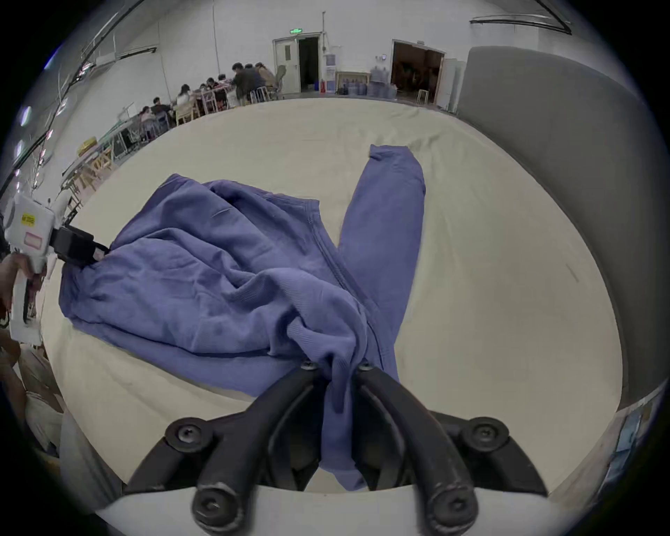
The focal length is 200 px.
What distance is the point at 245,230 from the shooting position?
0.170 meters

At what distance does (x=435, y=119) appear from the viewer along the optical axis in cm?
62.7

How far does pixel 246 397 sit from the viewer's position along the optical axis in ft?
0.321

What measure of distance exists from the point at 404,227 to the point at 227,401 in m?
0.227

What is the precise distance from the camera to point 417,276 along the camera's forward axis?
170 mm

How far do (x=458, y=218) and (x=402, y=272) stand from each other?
0.432 ft

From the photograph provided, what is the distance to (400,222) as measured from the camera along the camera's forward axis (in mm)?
207

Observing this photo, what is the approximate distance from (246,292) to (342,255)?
0.287ft

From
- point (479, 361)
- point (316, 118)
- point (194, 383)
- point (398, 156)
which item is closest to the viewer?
point (194, 383)

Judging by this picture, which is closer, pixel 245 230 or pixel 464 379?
pixel 464 379

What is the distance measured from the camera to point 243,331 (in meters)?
0.115

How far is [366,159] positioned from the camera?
30.5 cm

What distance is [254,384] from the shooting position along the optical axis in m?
0.103

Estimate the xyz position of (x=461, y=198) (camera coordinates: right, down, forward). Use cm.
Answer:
(19.1, -10.6, 25.0)

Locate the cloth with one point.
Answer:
[335,378]

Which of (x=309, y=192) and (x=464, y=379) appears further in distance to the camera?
(x=309, y=192)

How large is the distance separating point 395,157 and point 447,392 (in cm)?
34.8

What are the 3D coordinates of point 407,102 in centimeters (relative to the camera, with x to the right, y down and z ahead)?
(205.3, -466.9, 406.8)

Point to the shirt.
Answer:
[216, 271]
